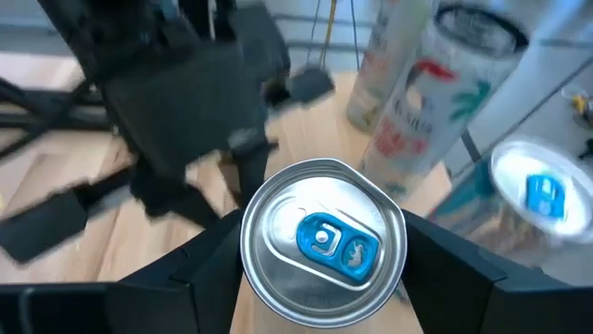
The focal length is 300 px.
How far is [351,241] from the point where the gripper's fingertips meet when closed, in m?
0.02

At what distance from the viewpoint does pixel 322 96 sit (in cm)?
18.7

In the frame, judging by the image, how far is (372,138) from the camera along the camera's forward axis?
0.815 ft

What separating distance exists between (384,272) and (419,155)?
158 mm

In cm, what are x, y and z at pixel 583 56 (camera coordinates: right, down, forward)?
(244.5, -94.8, 251.2)

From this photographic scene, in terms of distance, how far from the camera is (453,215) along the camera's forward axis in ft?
0.53

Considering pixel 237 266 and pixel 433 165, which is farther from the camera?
pixel 433 165

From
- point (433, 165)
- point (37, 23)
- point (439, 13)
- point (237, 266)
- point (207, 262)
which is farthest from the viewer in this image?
point (37, 23)

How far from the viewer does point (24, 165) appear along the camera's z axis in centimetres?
42.3

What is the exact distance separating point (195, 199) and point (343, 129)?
0.21 metres

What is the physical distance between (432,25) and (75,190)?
0.674ft

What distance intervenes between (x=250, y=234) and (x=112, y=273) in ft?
1.14

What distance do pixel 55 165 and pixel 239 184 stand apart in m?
0.40

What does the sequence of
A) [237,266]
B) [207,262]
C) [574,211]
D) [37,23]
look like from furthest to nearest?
[37,23] → [574,211] → [237,266] → [207,262]

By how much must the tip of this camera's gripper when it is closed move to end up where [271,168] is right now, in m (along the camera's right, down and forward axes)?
(-0.031, -0.019, 0.179)

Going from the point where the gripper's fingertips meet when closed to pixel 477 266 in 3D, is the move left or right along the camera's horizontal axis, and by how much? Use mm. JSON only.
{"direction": "right", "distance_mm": 29}

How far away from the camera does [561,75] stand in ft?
7.56

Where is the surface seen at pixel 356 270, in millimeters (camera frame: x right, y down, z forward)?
(18, 28, 84)

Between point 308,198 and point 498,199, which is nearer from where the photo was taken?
point 308,198

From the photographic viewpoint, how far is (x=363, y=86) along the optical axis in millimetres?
297

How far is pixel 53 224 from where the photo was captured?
0.429 feet

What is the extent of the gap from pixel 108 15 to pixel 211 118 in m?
0.08

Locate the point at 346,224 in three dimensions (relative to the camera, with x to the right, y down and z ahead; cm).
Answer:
(1.6, 1.6, 8.7)

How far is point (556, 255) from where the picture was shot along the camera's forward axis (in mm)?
135

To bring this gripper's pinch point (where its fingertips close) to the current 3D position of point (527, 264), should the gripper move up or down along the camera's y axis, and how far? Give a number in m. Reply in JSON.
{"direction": "down", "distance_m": 0.027}

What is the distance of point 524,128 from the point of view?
6.125 feet
